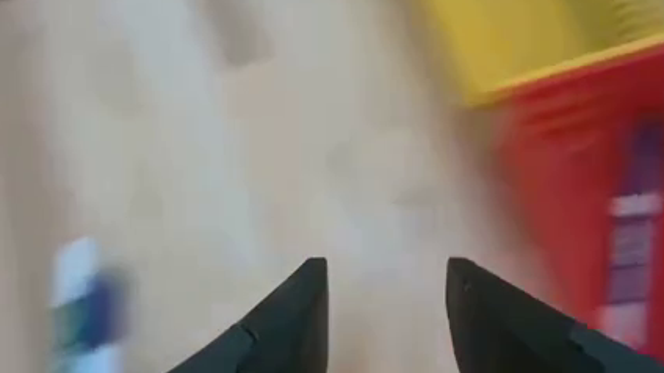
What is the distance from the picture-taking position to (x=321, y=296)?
87 millimetres

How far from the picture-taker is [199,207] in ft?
0.889

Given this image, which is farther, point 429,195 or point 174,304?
point 429,195

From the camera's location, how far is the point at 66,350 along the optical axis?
24.1cm

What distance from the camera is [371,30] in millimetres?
305

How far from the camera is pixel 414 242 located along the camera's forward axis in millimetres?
270

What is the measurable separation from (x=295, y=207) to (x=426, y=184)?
7.3 cm

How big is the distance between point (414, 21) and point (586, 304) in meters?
0.188

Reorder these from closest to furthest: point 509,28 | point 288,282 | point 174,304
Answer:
point 288,282 → point 174,304 → point 509,28

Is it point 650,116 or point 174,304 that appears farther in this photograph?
point 650,116

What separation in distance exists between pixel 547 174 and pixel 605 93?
5.2 centimetres

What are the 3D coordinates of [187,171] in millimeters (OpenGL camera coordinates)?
(-78, 8, -276)

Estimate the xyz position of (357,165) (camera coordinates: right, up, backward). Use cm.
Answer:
(1.4, 1.2, -28.1)

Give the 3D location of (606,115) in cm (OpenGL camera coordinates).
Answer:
(15.6, 4.0, -28.6)

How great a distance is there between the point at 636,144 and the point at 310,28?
199 mm

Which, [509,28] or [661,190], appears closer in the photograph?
[661,190]

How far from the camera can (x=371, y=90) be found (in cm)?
29.4

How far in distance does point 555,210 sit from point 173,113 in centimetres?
21.6

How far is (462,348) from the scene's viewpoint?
93 mm

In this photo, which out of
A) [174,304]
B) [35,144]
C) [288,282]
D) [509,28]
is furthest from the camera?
[509,28]

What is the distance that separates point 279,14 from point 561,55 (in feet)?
0.558

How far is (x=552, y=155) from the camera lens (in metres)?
0.285

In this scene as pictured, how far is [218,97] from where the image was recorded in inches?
11.37
